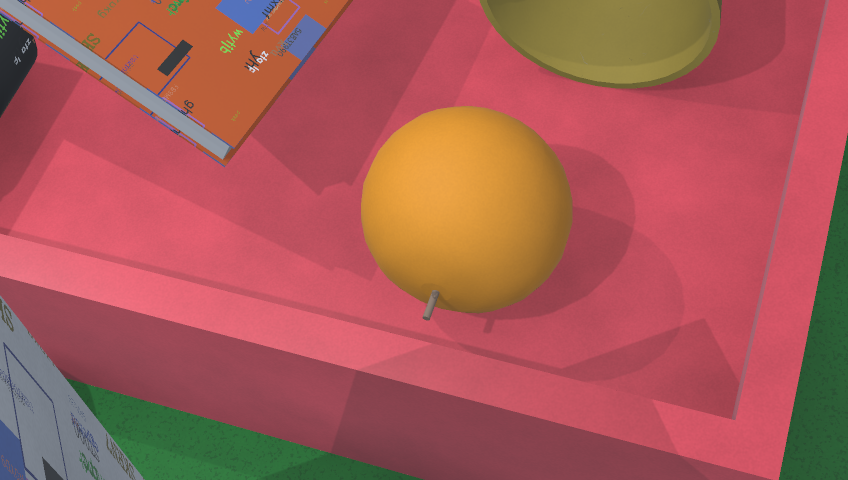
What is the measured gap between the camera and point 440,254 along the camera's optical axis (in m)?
0.391

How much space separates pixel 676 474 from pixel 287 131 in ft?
0.728

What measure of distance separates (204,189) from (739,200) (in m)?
0.201

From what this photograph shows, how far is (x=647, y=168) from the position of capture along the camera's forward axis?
465 mm

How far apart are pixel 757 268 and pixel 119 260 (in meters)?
0.233

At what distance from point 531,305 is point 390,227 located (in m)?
0.070

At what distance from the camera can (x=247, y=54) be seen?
428 millimetres

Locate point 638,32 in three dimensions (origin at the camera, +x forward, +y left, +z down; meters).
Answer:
(0.490, -0.084, -0.081)

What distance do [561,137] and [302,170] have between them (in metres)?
0.100

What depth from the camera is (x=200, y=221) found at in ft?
1.552

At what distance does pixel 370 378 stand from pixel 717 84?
207mm

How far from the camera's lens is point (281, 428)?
1.365 ft

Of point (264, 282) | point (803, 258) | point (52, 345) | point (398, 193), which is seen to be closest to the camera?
point (803, 258)

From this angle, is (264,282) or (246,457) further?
(264,282)

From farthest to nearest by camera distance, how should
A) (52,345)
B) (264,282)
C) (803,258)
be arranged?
(264,282) → (52,345) → (803,258)

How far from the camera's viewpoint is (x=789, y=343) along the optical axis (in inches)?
13.51

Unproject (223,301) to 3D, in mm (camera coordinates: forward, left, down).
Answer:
(369, 59, 18)

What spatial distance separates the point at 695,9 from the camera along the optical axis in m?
0.471

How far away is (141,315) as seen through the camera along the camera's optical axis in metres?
0.371

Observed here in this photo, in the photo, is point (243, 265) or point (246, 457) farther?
point (243, 265)

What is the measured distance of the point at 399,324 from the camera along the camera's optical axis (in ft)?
1.446

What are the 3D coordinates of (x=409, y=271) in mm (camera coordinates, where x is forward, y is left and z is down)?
(402, 5, 10)
